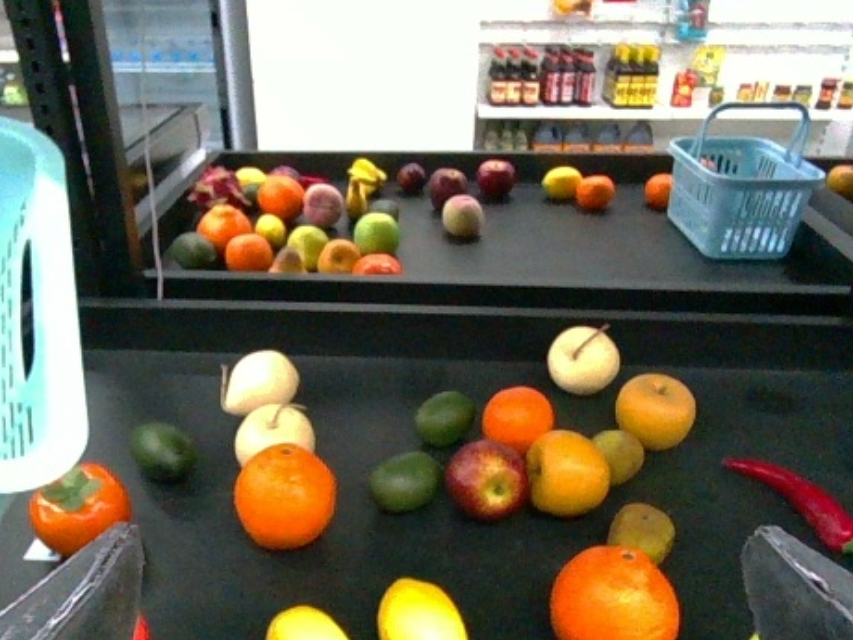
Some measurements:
Prompt: Let's figure out how wide the apple is.
Response: The apple is roughly 8.2 centimeters across.

Prompt: Can you measure the red chili located at (794, 499) to the apple located at (486, 479)?
Response: Going straight from the red chili to the apple covers 33.1 centimeters.

Prompt: Range to the black shelf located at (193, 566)?
Response: Relative to the camera, the black shelf sits at a depth of 71.1 centimeters.

